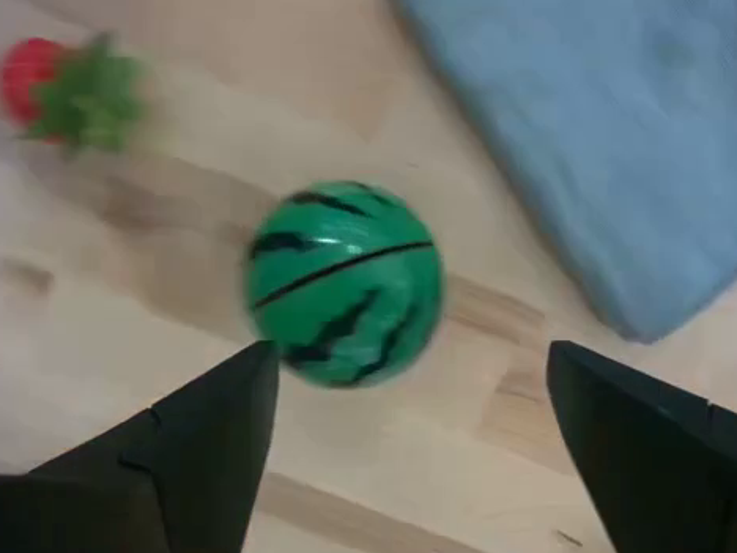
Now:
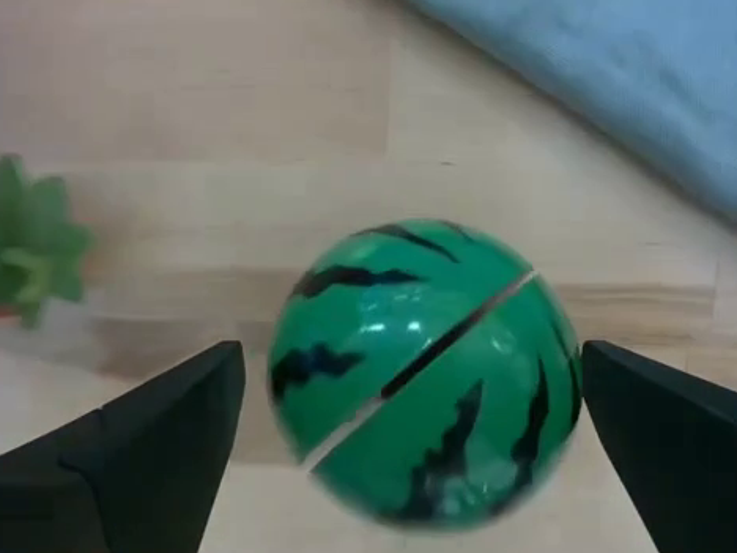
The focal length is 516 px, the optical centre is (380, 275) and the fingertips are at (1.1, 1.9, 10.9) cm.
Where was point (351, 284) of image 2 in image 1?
[325, 205]
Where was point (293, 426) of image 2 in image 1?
[259, 275]
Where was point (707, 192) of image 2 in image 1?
[563, 249]
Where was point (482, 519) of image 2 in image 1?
[347, 380]
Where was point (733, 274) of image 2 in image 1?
[560, 308]
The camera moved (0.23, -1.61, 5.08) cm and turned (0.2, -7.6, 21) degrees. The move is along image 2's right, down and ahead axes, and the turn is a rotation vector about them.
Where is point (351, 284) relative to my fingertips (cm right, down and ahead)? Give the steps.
Same point in image 1: (325, 205)
Lens distortion: small
Corrected for the turn = (325, 205) rotated by (-0.2, 7.6, -21) degrees = (371, 219)
Disparity in y = 219 - 284 = -65 px
Pixels from centre = 219 - 275 = -56 px
Depth = (focal length × move down - pixels from centre × move ahead) / disparity = (516 × (-1.61) - (-56) × 5.08) / (-65) = (-830.76 - (-284.48)) / (-65) = -546.28 / (-65) = 8.4 cm
Right of the camera = (x - centre x) × depth / focal length = (351 - 380) × 8.4 / 516 = -0.5 cm
Down from the camera = (y - centre y) × depth / focal length = (284 - 275) × 8.4 / 516 = 0.1 cm
From the fingertips = (right, down, depth) - fingertips = (-0.5, 0.1, 8.4) - (1.1, 1.9, 10.9) = (-1.6, -1.8, -2.5) cm
Would the fingertips close on that exact spot? no
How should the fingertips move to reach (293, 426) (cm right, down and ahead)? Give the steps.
Same point in image 1: (259, 275)
Lens distortion: small
Corrected for the turn = (259, 275) rotated by (-0.2, 7.6, -21) degrees = (336, 307)
Disparity in y = 307 - 426 = -119 px
Pixels from centre = 307 - 275 = 32 px
Depth = (focal length × move down - pixels from centre × move ahead) / disparity = (516 × (-1.61) - 32 × 5.08) / (-119) = (-830.76 - 162.56) / (-119) = -993.32 / (-119) = 8.3 cm
Right of the camera = (x - centre x) × depth / focal length = (293 - 380) × 8.3 / 516 = -1.4 cm
Down from the camera = (y - centre y) × depth / focal length = (426 - 275) × 8.3 / 516 = 2.4 cm
From the fingertips = (right, down, depth) - fingertips = (-1.4, 2.4, 8.3) - (1.1, 1.9, 10.9) = (-2.5, 0.5, -2.6) cm
Would the fingertips close on that exact spot? maybe
